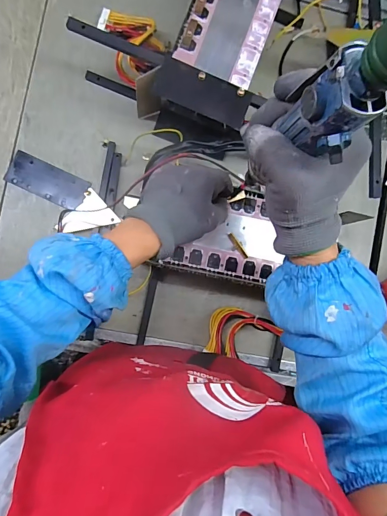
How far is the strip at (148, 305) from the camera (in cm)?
55.4
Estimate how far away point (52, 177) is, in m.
0.549
